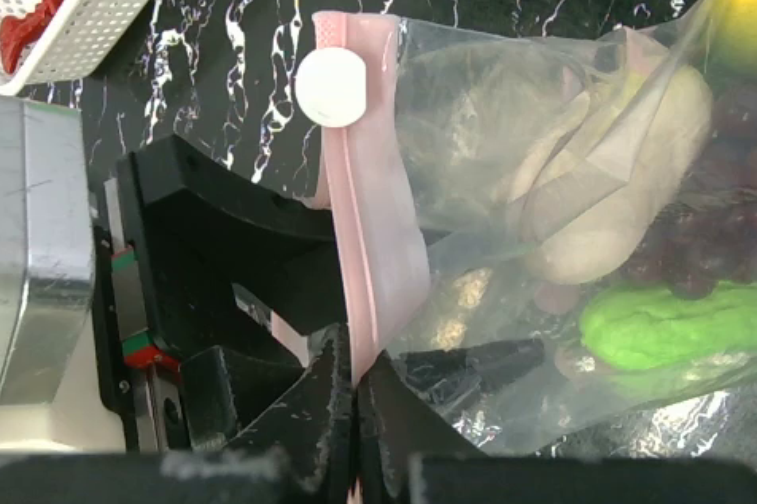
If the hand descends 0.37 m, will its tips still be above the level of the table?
no
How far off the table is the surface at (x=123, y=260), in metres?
0.278 m
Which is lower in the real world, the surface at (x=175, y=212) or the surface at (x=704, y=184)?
the surface at (x=704, y=184)
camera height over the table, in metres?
0.365 m
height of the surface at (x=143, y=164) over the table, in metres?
0.265 m
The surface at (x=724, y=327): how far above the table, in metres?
0.037 m
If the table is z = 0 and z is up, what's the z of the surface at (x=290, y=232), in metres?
0.232 m
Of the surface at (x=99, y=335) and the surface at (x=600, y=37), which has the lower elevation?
the surface at (x=600, y=37)
